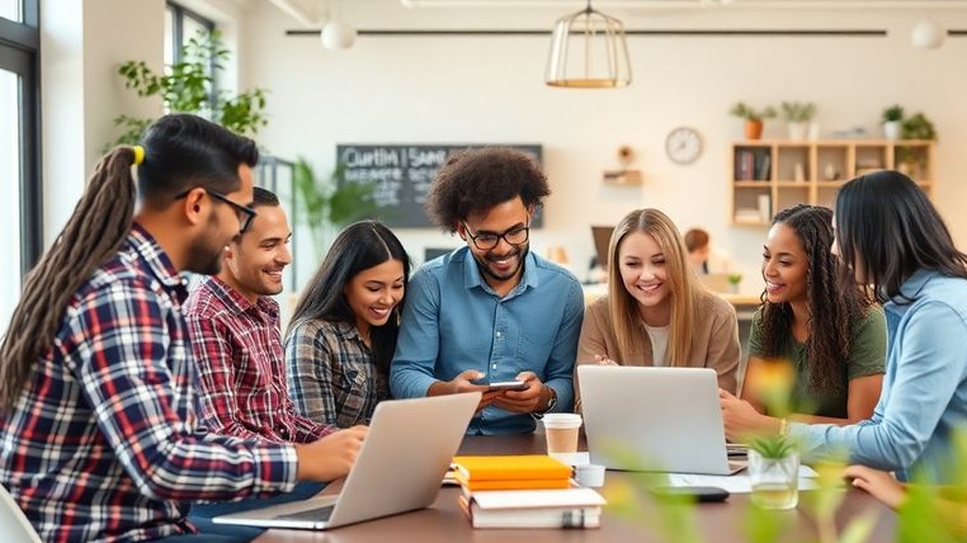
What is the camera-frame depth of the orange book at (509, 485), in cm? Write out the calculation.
Edge pixels: (460, 486), (573, 483)
True size across the view ≈ 17.2 cm
Size in pixels = √((573 − 460)² + (486 − 483)²) = 113 px
Focal length ≈ 1330 px
Distance from the camera = focal length × true size / size in pixels = 1330 × 17.2 / 113 = 202.4 cm
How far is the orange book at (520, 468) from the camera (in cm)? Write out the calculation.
Edge pixels: (453, 466), (572, 471)
True size across the view ≈ 18.3 cm
Size in pixels = √((572 − 453)² + (471 − 466)²) = 119 px
Distance from the camera = focal length × true size / size in pixels = 1330 × 18.3 / 119 = 204.5 cm
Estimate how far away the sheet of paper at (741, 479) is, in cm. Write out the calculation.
Edge pixels: (670, 484), (817, 475)
True size across the view ≈ 25.5 cm
Size in pixels = √((817 − 670)² + (484 − 475)²) = 147 px
Distance from the camera = focal length × true size / size in pixels = 1330 × 25.5 / 147 = 230.7 cm
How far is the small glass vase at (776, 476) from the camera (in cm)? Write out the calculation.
Edge pixels: (790, 452), (790, 509)
True size across the view ≈ 8.5 cm
Size in pixels = 509 − 452 = 57 px
Distance from the camera = focal length × true size / size in pixels = 1330 × 8.5 / 57 = 198.3 cm
